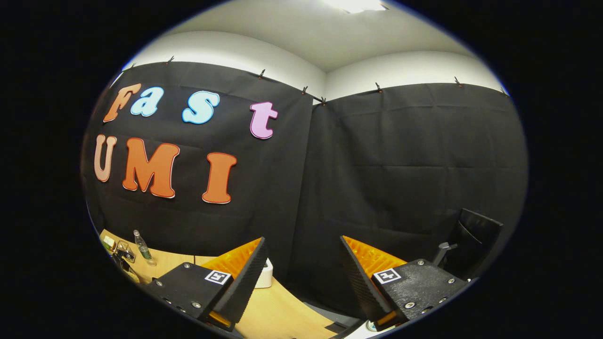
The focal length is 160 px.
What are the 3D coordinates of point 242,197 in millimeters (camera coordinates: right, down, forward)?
(-340, 158, 810)

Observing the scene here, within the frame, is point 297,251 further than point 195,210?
Yes

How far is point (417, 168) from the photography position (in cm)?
53.1

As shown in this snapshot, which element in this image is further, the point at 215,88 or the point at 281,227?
the point at 281,227

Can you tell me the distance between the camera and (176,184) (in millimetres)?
588

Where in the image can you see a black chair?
[473,240]

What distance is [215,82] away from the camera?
64.9 centimetres

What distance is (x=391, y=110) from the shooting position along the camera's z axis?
0.654 meters

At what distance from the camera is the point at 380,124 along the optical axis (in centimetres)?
70.7

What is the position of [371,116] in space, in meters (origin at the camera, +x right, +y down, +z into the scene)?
(0.406, -0.378, 0.756)

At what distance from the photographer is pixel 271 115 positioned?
87.5 cm

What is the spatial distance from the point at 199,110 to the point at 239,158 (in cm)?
40.7

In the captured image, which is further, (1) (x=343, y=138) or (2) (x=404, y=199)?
(1) (x=343, y=138)

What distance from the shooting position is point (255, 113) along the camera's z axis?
81.3cm

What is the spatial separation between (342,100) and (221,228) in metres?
1.255

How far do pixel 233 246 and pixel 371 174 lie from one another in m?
0.932

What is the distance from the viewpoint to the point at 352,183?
80.7cm

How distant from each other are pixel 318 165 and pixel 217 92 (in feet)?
2.784
